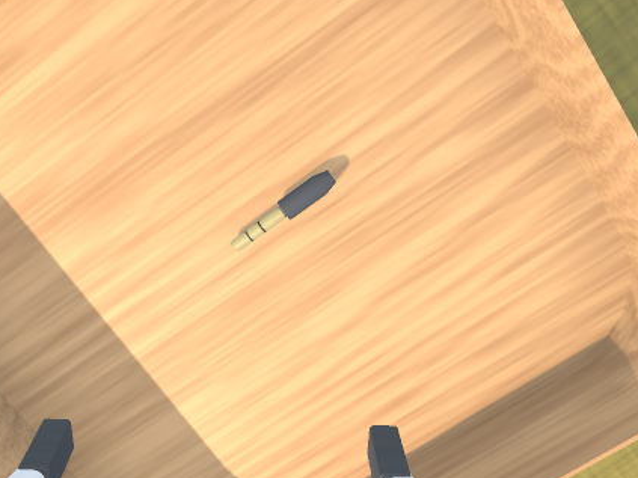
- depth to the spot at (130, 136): 30.1 centimeters
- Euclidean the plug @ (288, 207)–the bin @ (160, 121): 7.2 centimeters
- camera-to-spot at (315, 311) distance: 32.9 centimeters
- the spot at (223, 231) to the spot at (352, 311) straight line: 7.6 centimeters
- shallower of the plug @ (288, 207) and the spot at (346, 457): the plug @ (288, 207)
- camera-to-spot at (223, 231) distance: 31.5 centimeters
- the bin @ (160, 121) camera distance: 30.1 centimeters
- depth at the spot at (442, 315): 33.3 centimeters
